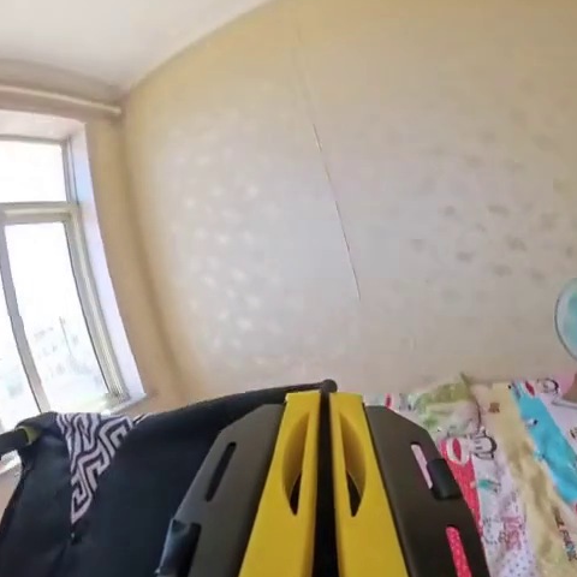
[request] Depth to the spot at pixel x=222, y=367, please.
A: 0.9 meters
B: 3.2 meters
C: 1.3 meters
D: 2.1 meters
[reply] D: 2.1 meters
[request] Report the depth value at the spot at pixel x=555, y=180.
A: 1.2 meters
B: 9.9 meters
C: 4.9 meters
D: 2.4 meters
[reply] A: 1.2 meters
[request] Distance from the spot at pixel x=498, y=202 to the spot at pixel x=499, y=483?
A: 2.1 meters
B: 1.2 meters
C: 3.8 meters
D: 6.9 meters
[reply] B: 1.2 meters
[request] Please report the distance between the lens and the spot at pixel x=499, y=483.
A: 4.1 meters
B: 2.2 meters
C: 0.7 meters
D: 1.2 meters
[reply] C: 0.7 meters
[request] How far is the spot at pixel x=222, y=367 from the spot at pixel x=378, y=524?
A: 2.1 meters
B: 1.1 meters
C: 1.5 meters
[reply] A: 2.1 meters
